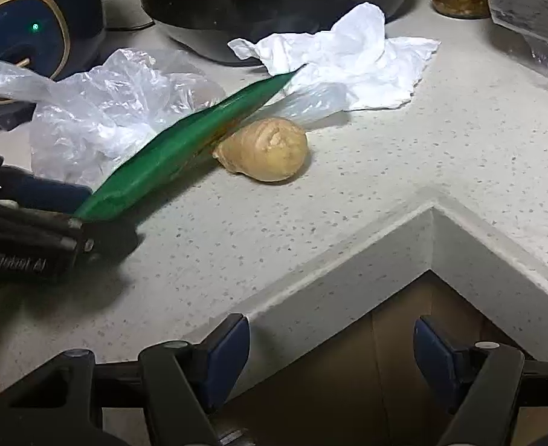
1. Camera distance of the spot at pixel [180, 285], in m?
0.222
2. Give the depth of the spot at pixel [502, 23] relative to the camera. Answer in m.
0.292
3. I'm trying to figure out if the spot at pixel [266, 225] or the spot at pixel [480, 77] is closer to the camera. Which?
spot at pixel [266, 225]
4. I need to know if the spot at pixel [263, 310] is closer than 0.47 m to the camera. (yes/no)
Yes.
5. Does the camera see the spot at pixel [79, 77] from a shorter distance than the spot at pixel [195, 27]? (yes/no)
Yes.
